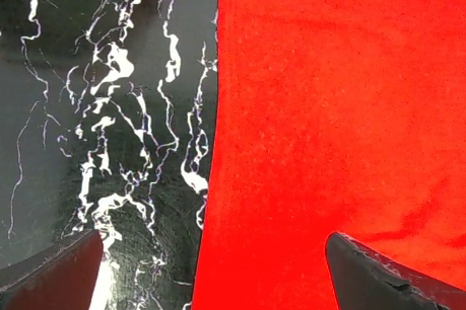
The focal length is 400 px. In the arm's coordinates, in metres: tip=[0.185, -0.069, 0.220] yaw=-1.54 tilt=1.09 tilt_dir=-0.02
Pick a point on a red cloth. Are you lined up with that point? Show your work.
Red cloth: at (381, 122)
Going straight down, the gripper lands at: (192, 266)
Gap right in the image ≈ 0.189 m
Gap up in the image ≈ 0.148 m
Image right, in the arm's axes = (cos(yaw), sin(yaw)) = (cos(-1.54), sin(-1.54)) = (0.031, -1.000)
Image up, in the arm's axes = (-sin(yaw), cos(yaw)) = (1.000, 0.031)
Move = gap right · image right + gap up · image up = 0.189 · (0.031, -1.000) + 0.148 · (1.000, 0.031) = (0.154, -0.184) m
Goal = tip + move = (0.185, -0.069) + (0.154, -0.184) = (0.339, -0.253) m
Distance to move = √(0.154² + (-0.184)²) = 0.240 m
Lined up (within 0.02 m)? 0.240 ≥ 0.02, so no
